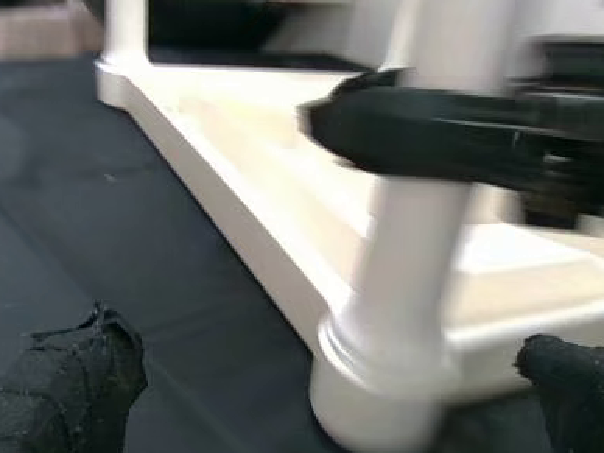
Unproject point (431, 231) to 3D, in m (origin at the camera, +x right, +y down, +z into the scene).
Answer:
(0.039, 0.002, 0.194)

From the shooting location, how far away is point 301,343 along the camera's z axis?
27.5 cm

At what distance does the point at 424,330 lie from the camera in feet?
0.64

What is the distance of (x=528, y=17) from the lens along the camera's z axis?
0.533 feet

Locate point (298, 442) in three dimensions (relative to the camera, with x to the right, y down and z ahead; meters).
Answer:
(-0.001, 0.077, 0.219)

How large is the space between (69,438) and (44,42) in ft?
3.28

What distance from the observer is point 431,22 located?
16.8 centimetres

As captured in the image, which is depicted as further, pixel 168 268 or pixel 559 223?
pixel 168 268

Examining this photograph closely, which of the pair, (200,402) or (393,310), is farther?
(200,402)

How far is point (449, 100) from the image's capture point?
0.523ft

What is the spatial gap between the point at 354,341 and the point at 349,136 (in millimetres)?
67

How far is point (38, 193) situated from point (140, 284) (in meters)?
0.12

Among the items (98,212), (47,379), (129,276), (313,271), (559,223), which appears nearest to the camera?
(47,379)

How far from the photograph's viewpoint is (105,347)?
8.7cm

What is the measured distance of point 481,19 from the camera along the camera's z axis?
0.534ft

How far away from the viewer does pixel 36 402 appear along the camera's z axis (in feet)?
0.23

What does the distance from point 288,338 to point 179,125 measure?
8.15 inches

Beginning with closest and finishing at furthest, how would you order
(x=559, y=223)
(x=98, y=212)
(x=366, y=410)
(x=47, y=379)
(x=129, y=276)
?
(x=47, y=379)
(x=559, y=223)
(x=366, y=410)
(x=129, y=276)
(x=98, y=212)

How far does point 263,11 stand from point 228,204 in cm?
57.5

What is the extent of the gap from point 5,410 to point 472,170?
12.4 centimetres

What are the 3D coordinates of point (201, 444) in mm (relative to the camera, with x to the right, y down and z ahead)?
(-35, 75, 212)

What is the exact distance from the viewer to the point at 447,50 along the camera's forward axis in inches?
6.46

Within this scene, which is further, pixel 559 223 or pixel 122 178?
pixel 122 178
